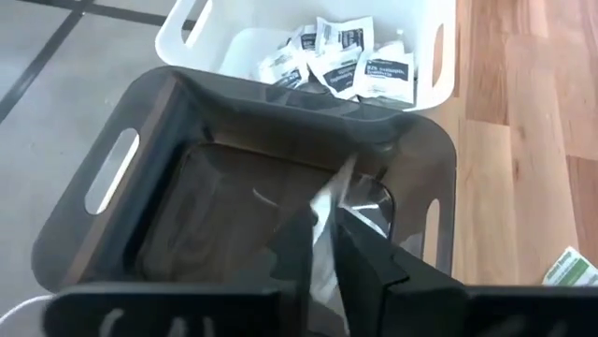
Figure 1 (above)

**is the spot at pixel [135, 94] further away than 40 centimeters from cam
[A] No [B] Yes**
A

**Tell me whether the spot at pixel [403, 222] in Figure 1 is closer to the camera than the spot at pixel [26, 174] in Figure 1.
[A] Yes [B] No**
A

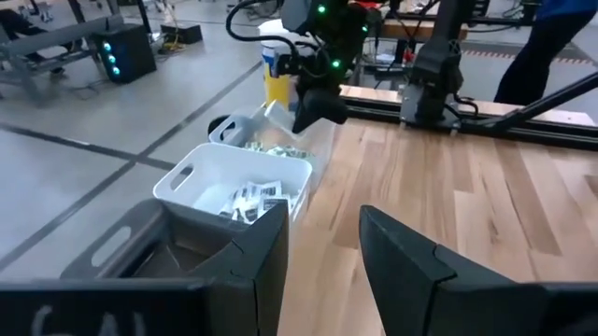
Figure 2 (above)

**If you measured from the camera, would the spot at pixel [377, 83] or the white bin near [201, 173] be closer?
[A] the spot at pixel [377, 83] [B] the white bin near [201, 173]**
B

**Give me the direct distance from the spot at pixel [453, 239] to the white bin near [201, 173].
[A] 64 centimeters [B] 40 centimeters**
B

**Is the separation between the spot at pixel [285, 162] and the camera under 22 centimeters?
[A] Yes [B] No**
B

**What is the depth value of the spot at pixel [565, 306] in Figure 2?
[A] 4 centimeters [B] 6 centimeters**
A

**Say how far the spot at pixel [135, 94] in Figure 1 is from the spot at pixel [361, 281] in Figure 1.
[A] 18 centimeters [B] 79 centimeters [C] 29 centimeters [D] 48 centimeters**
A

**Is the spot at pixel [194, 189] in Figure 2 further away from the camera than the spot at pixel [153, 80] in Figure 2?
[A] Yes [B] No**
B

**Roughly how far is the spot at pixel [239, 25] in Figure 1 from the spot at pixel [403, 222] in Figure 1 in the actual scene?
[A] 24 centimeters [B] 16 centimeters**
A

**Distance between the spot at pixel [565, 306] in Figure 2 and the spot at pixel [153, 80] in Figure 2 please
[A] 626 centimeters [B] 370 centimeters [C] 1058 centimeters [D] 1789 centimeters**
B

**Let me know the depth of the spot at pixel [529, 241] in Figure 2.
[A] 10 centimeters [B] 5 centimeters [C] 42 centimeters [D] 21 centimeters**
C

